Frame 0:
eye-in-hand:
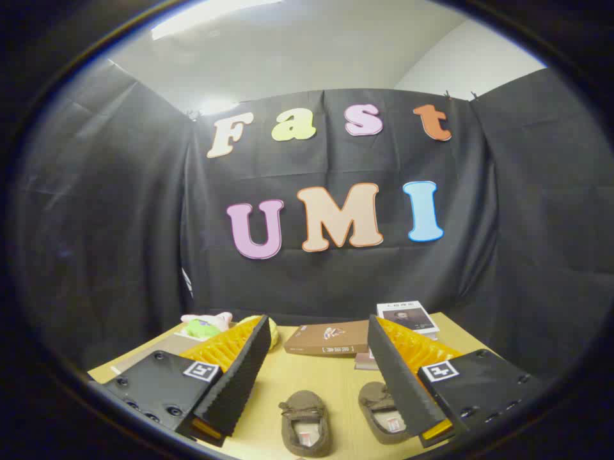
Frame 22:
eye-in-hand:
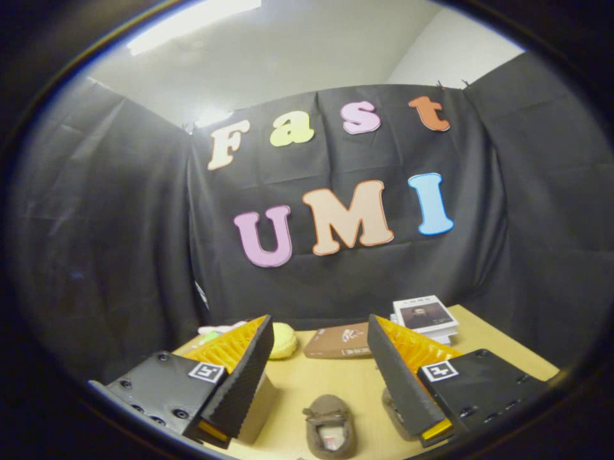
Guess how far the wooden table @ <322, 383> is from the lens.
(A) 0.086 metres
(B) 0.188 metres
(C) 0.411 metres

C

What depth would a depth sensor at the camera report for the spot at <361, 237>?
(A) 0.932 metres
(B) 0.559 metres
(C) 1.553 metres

A

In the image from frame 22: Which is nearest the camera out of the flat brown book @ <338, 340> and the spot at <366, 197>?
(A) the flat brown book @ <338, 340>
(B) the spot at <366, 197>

A

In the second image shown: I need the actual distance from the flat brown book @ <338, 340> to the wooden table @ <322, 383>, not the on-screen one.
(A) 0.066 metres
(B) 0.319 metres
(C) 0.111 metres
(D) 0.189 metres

D

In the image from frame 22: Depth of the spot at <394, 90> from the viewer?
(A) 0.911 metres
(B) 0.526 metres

A

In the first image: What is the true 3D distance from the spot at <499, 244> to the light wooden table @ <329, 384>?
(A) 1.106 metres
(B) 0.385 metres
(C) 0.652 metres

A

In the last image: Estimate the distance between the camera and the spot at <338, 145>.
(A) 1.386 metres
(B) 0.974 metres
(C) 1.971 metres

B

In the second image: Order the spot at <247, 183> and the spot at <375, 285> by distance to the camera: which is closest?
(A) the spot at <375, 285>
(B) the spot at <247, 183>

A

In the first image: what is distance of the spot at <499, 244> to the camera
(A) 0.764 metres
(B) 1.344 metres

A

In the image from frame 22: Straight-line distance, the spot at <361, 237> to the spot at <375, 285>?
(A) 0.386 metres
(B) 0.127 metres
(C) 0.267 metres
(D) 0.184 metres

C

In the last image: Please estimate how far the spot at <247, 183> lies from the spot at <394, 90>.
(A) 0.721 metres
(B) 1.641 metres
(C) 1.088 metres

C

